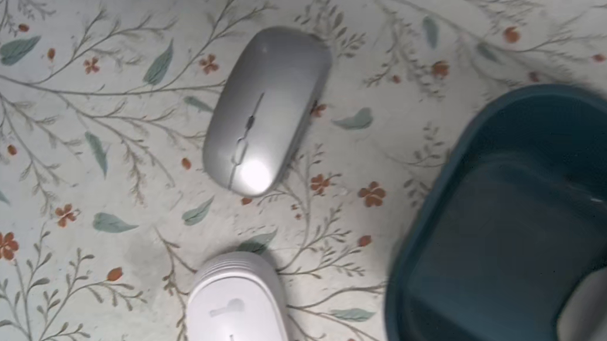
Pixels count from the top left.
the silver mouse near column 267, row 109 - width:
59 mm
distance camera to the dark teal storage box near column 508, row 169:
255 mm
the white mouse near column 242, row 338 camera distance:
223 mm
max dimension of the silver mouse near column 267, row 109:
110 mm
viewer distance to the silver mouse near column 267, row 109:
244 mm
